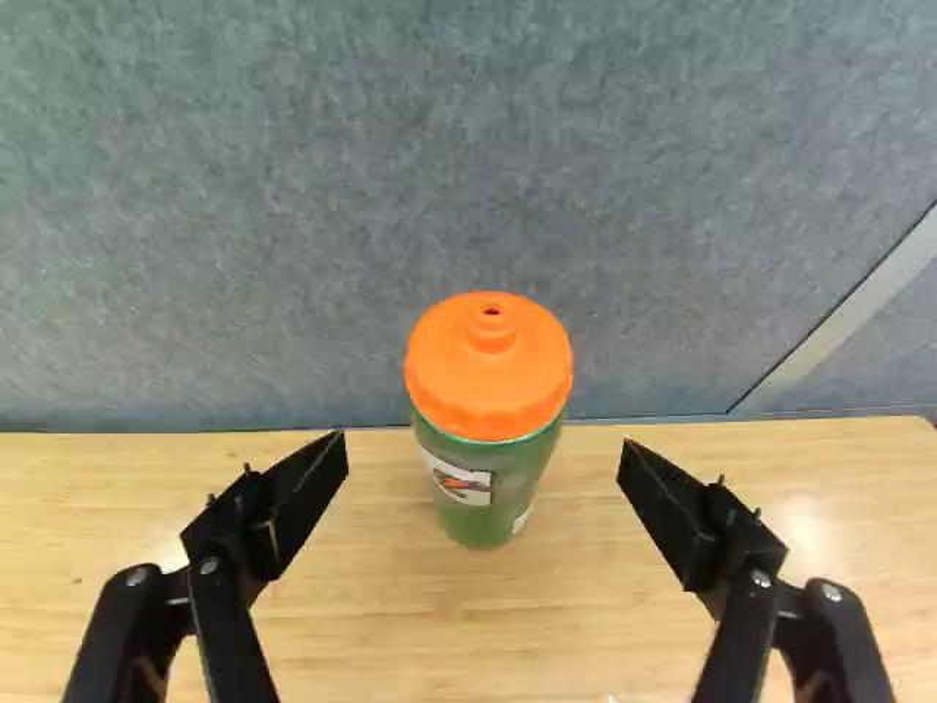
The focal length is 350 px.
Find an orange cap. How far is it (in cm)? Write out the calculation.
Pixel: (489, 355)
Opposite edges: (404, 366), (571, 366)
Span in pixels = 571 − 404 = 167 px
True span ≈ 6.5 cm
Depth = focal length × true span / span in pixels = 350 × 6.5 / 167 = 13.6 cm
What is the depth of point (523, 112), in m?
0.167
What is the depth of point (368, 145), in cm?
17.5
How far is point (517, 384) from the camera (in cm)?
12.6
